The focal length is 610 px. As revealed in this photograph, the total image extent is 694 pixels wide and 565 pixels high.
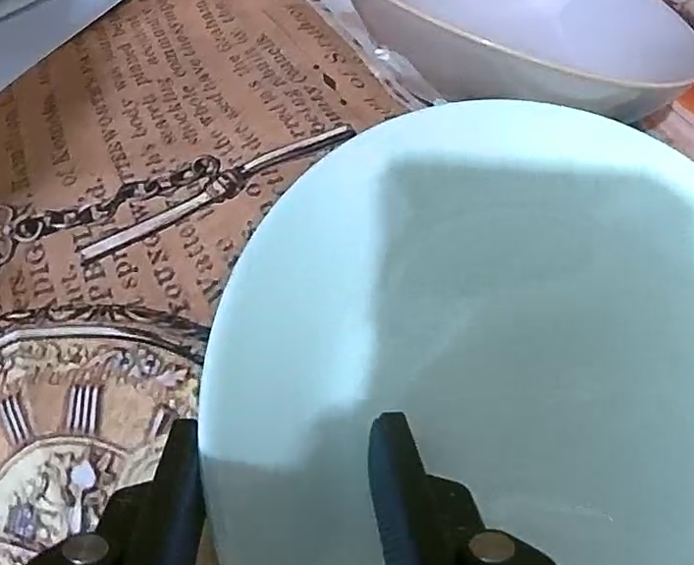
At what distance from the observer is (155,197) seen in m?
0.19

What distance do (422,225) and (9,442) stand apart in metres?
0.12

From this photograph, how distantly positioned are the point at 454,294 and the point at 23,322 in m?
0.12

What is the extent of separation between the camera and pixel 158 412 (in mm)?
145

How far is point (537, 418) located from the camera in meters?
0.14

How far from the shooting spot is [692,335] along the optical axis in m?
0.16

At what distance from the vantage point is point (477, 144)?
6.48 inches

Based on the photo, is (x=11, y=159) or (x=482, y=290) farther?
(x=11, y=159)

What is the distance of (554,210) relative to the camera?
0.558 feet

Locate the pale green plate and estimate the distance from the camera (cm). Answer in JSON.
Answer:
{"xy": [530, 390], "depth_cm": 14.9}

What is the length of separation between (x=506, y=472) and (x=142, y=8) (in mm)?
253

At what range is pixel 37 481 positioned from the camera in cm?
12.8

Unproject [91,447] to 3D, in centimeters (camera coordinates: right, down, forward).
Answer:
(-6.3, 4.1, 13.6)

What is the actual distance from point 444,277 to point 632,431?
68 mm

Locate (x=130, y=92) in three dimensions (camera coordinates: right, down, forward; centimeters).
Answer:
(-8.6, -7.6, 22.2)

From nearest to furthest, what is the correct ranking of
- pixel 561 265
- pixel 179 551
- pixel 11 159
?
pixel 179 551 < pixel 561 265 < pixel 11 159

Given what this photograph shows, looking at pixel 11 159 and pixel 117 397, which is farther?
pixel 11 159

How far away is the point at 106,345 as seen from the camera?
0.15 metres
